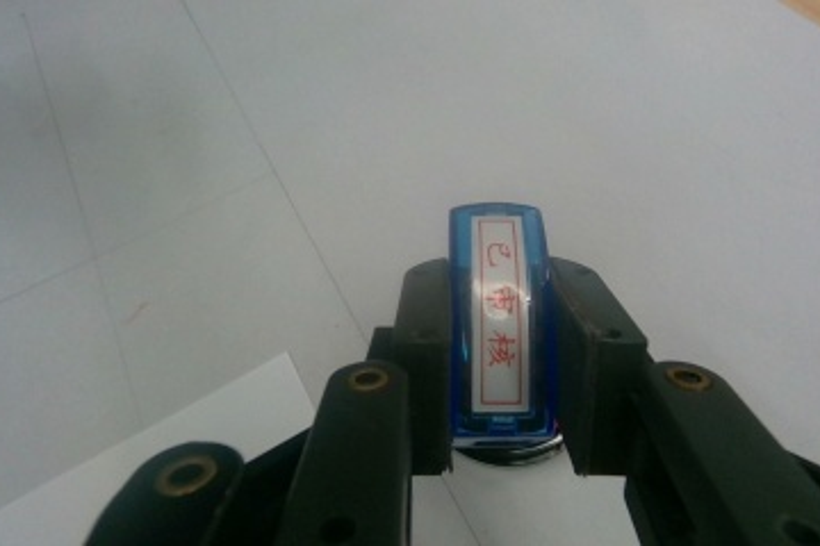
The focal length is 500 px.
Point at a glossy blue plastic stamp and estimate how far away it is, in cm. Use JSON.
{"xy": [504, 369], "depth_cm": 9.2}
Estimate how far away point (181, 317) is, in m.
0.215
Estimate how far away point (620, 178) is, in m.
0.236
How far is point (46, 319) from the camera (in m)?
0.219
